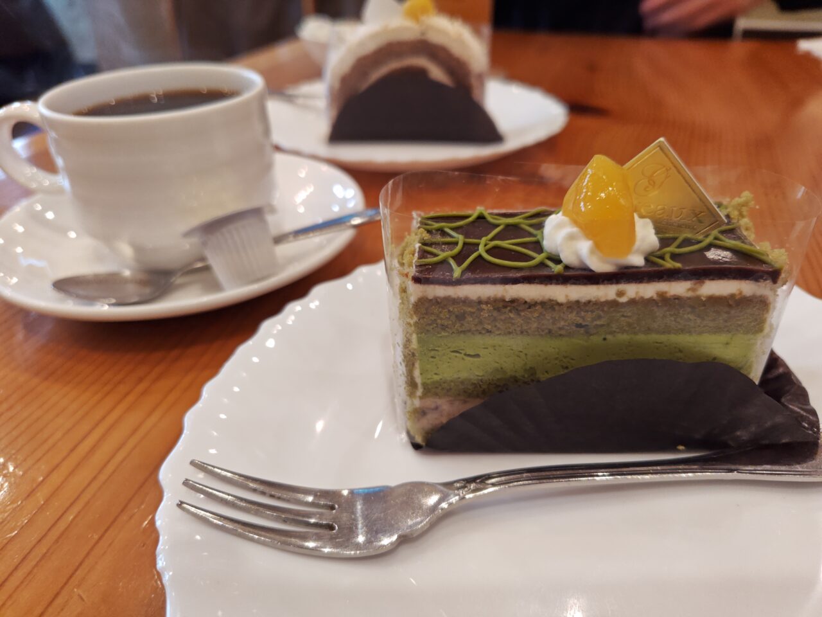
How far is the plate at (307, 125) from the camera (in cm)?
35.7
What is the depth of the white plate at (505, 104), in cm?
35.7
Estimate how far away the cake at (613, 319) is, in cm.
14.7
